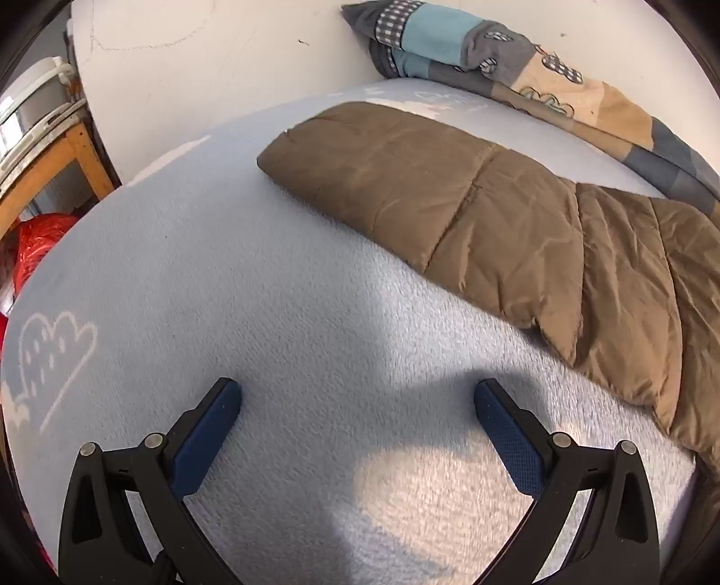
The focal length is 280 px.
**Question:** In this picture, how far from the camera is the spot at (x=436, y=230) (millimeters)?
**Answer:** 130 millimeters from the camera.

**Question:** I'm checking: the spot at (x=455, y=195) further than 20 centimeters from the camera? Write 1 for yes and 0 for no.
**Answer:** 0

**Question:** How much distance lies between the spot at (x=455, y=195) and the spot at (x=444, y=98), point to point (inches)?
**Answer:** Approximately 14.6 inches.

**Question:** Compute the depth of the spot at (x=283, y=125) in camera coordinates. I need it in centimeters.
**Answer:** Close to 29.0 centimeters.

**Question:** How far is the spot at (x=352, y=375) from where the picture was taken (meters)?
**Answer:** I'd estimate 0.112 meters.

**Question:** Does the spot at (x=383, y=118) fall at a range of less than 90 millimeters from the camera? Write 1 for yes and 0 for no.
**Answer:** 0

